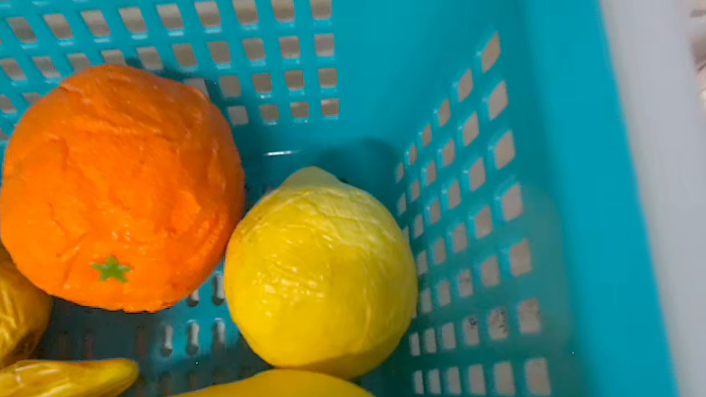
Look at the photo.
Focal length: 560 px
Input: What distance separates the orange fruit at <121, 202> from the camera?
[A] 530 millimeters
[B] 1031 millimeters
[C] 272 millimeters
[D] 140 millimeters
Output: D
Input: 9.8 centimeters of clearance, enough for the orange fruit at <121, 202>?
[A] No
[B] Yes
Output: B
